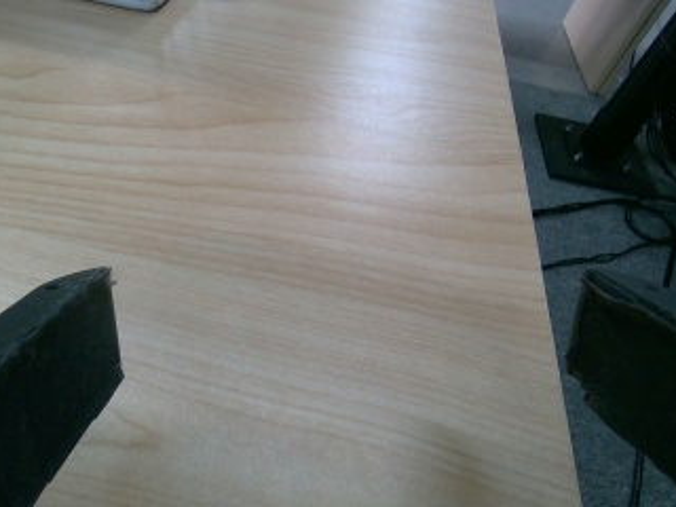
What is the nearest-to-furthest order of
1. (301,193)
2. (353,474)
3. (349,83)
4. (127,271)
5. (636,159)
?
1. (353,474)
2. (127,271)
3. (301,193)
4. (349,83)
5. (636,159)

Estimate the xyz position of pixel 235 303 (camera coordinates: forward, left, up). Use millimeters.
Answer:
(130, 29, -14)

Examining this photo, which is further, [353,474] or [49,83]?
[49,83]

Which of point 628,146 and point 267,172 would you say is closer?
point 267,172

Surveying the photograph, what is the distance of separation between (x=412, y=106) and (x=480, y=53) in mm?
70

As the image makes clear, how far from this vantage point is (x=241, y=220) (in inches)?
5.90

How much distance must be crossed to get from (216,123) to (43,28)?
108mm

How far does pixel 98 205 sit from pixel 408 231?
0.103m

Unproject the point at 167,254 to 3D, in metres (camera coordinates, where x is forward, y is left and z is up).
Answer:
(0.137, 0.052, 0.000)

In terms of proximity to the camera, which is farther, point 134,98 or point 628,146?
point 628,146

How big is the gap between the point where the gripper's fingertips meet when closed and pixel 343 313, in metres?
0.024

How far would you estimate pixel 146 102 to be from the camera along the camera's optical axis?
18.1 centimetres

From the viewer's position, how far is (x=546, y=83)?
5.801ft

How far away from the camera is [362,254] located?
0.149m

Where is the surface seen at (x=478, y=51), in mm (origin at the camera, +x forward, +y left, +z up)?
(248, -74, 107)

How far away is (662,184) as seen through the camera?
1352 millimetres

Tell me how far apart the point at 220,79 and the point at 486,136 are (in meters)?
0.118

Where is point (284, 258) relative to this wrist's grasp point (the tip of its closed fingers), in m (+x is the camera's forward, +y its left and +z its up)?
(0.030, 0.017, 0.005)

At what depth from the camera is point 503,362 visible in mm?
132

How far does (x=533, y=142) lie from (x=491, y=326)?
1450 millimetres

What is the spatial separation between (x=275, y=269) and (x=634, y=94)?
1.484 m

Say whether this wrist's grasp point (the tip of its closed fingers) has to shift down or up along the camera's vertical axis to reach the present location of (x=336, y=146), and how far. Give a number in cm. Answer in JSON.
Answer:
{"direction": "up", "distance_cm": 4.8}

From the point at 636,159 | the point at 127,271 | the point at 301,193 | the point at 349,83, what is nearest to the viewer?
the point at 127,271

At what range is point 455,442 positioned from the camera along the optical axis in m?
0.116

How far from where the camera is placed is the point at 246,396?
0.375 ft

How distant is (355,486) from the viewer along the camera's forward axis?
0.105m

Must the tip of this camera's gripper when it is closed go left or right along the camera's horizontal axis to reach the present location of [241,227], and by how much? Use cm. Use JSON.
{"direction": "left", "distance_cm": 3.2}
